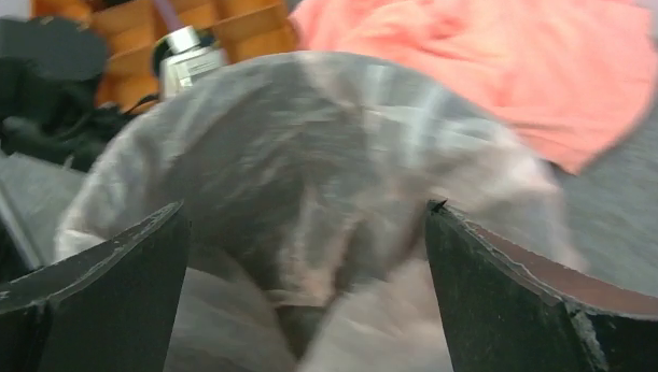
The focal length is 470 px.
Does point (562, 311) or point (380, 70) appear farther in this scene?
point (380, 70)

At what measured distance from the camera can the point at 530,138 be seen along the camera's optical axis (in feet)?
1.600

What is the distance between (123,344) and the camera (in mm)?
96

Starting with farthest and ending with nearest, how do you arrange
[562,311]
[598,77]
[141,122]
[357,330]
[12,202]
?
[12,202], [598,77], [141,122], [357,330], [562,311]

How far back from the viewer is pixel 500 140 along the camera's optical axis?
21.6 centimetres

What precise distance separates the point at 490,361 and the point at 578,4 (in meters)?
0.582

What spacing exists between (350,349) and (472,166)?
102 mm

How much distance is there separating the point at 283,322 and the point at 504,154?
0.771 ft

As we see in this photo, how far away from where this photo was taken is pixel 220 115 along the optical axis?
0.270 metres

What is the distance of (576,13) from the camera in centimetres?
54.6

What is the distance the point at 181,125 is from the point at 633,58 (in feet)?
1.656

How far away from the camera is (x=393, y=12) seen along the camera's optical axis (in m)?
0.540

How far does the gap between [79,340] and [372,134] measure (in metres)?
0.217

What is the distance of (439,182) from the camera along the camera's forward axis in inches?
9.76

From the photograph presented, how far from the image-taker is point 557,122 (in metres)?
0.483

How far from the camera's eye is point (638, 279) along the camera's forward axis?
0.452 meters

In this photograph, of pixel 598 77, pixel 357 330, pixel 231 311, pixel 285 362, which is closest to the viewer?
pixel 357 330

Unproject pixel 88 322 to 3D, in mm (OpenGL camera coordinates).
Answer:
(-42, -24, -81)

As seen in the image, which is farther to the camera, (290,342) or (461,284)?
(290,342)

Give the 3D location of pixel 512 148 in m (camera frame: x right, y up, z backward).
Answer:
(0.082, 0.017, -0.213)

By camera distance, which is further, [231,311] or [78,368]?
[231,311]

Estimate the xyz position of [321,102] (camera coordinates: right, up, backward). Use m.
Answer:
(-0.005, 0.051, -0.281)

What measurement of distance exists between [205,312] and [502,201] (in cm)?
17.5
